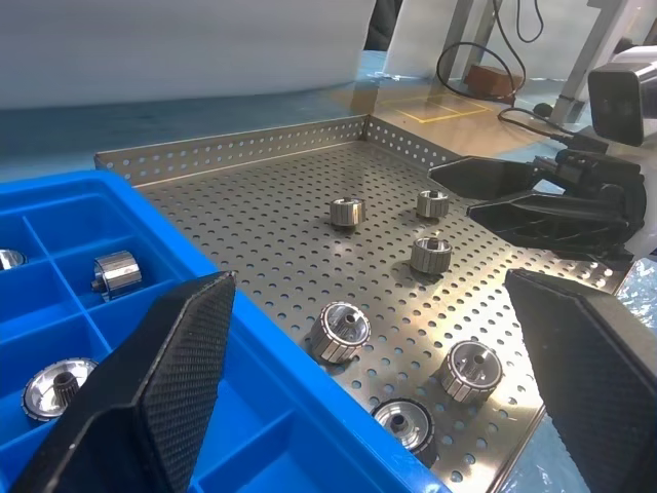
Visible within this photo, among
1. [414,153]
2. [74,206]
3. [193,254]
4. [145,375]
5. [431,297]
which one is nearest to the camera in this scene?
[145,375]

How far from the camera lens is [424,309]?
322 mm

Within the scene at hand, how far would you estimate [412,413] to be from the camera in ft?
0.704

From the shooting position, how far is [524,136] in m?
0.798

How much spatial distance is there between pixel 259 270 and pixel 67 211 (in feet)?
0.474

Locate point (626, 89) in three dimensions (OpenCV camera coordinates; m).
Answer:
(0.145, -0.077, 0.193)

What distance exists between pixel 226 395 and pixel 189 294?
158 mm

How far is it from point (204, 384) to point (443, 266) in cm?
30.0

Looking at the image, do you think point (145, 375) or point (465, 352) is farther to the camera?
point (465, 352)

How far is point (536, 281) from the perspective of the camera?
0.092m

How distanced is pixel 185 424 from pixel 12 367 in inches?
7.13

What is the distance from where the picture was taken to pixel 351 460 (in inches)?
6.41

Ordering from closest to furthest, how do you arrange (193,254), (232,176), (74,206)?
(193,254), (74,206), (232,176)

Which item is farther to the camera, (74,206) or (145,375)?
(74,206)

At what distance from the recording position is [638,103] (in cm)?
19.1

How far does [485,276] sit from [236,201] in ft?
0.840

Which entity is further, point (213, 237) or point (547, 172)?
point (213, 237)

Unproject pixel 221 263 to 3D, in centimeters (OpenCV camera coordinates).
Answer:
(-8.9, 1.3, 33.2)

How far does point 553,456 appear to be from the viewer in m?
0.224

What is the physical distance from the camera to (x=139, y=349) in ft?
0.218

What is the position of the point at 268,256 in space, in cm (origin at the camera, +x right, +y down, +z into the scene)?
(-5.2, 0.7, 34.9)

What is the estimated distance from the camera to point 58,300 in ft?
0.812

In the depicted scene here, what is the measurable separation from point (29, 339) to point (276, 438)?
13.3 cm
